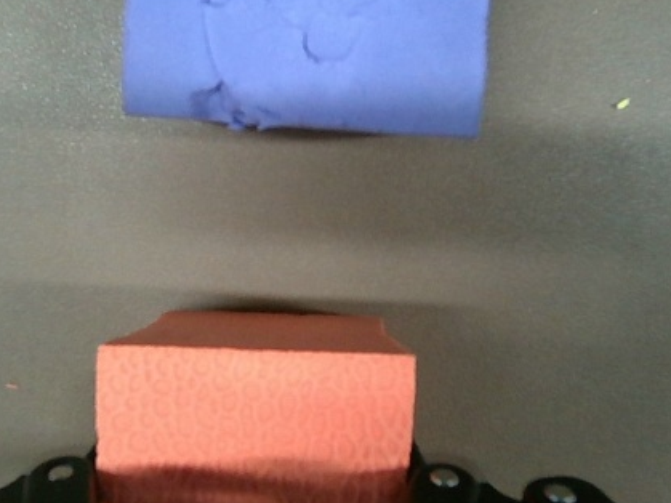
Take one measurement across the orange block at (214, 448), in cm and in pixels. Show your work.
True span ≈ 6.0 cm
Endpoints: (98, 448), (410, 448)
Span in the image = 410 - 98 = 312 px
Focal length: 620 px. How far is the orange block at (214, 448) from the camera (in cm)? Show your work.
Depth = focal length · true span / span in the image = 620 · 6.0 / 312 = 11.9 cm
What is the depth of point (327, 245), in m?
0.168
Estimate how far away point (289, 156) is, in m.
0.165
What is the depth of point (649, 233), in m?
0.166
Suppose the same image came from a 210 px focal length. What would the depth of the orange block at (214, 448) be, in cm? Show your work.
Depth = focal length · true span / span in the image = 210 · 6.0 / 312 = 4.0 cm
